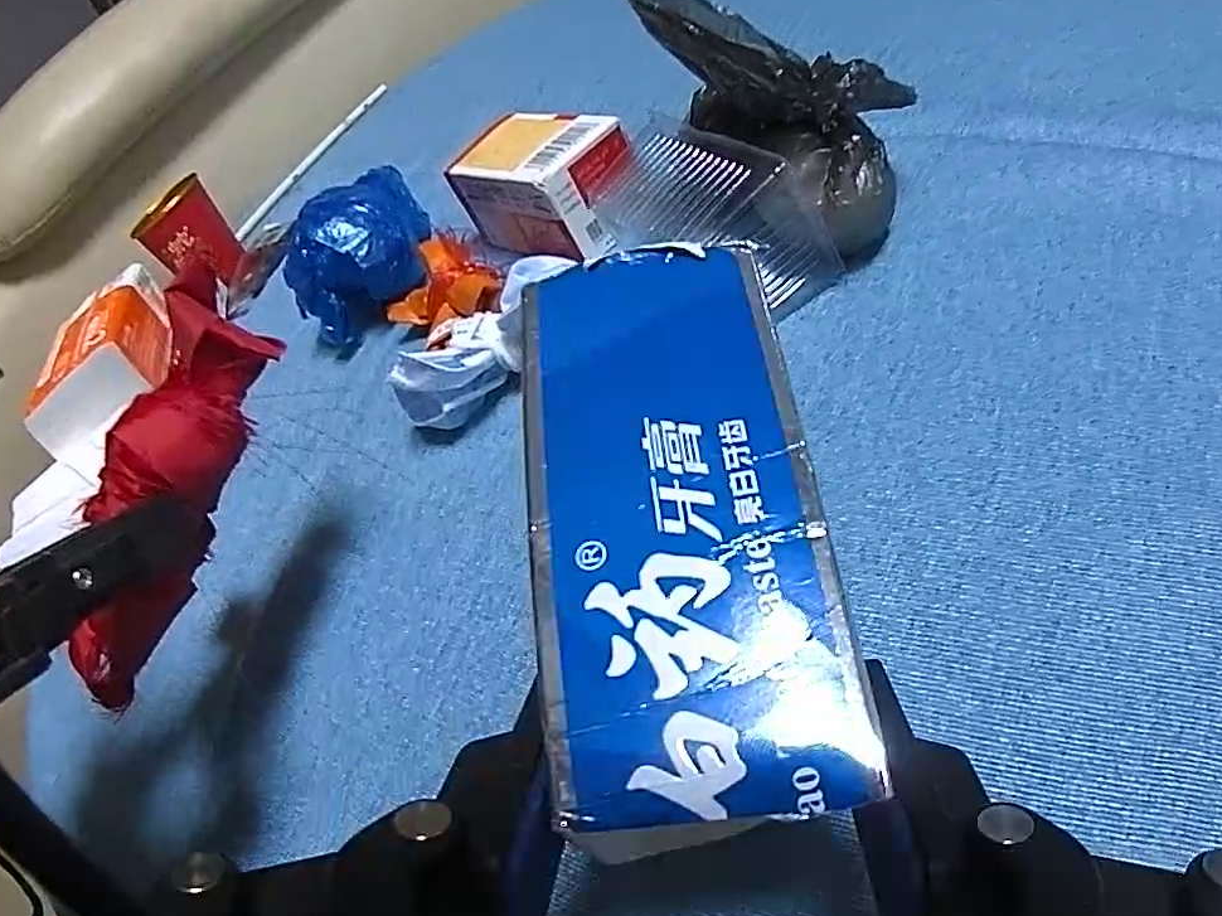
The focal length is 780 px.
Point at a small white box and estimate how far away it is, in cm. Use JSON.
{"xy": [533, 182], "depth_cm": 28.2}
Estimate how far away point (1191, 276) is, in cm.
20.1
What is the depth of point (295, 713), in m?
0.224
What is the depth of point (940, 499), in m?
0.191
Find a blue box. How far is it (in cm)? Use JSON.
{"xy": [701, 670], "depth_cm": 9.3}
